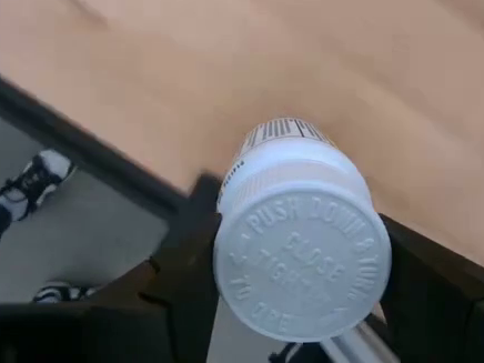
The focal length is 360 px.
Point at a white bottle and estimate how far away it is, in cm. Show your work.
Position in the image: (303, 250)
Edges: (219, 229), (385, 229)
Apparent size = 385 − 219 = 166 px
Physical size ≈ 3.9 cm
Distance from the camera = focal length × physical size ÷ apparent size = 360 × 3.9 ÷ 166 = 8.5 cm
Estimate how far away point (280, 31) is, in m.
0.171
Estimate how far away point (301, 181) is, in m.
0.082
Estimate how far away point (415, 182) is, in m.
0.182
